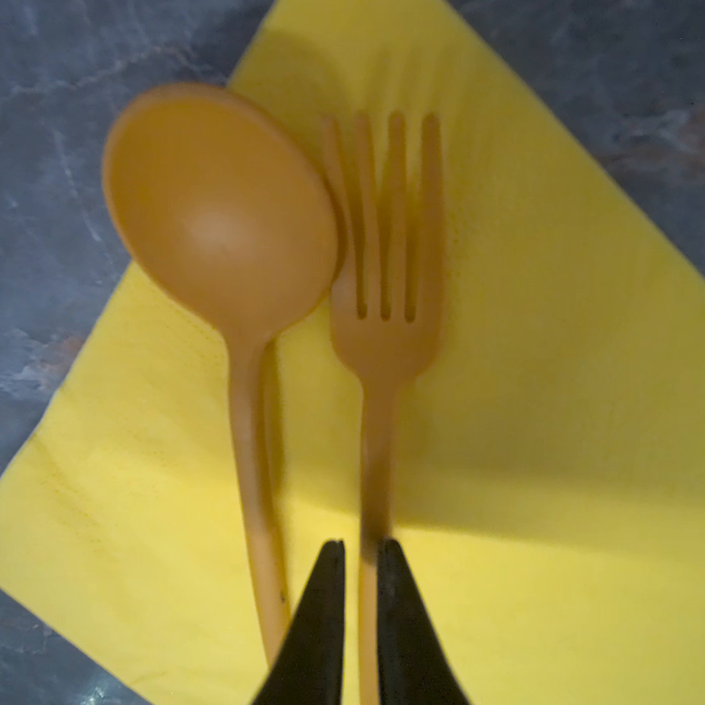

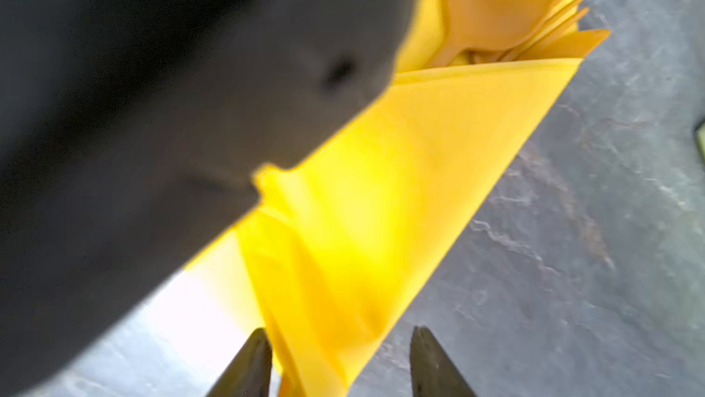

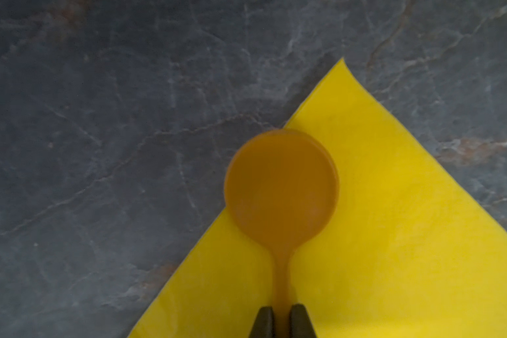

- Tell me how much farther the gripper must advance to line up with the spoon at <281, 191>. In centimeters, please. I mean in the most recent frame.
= 1
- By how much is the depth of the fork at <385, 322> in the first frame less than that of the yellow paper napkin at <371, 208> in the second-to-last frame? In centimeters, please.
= 3
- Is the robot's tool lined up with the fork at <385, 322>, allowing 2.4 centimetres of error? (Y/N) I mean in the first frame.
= N
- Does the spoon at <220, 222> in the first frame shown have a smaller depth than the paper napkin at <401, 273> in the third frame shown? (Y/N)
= Y
